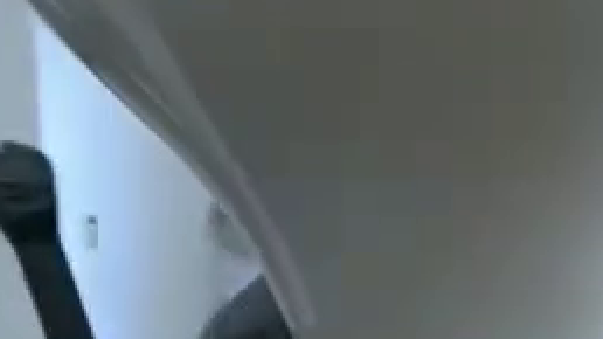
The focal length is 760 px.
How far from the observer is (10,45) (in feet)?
8.74

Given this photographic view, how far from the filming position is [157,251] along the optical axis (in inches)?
118.41

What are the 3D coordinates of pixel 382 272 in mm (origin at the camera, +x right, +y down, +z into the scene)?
(7, 9, 65)

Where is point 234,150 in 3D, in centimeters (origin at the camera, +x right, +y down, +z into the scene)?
(-0.5, -0.2, 6.5)

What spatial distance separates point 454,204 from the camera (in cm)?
6.0

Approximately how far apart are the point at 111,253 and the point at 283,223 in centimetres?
289.7

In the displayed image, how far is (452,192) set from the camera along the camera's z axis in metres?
0.06

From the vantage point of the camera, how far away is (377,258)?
6.4cm

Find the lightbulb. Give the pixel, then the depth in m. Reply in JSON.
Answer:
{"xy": [473, 71], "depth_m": 0.056}

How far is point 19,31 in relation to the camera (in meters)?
2.66

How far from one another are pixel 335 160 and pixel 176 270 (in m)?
3.07

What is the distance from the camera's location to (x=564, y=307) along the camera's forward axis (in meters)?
0.06

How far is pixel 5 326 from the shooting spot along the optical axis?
272.1 centimetres

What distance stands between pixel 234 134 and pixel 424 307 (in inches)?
0.86

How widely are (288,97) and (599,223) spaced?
2.7cm
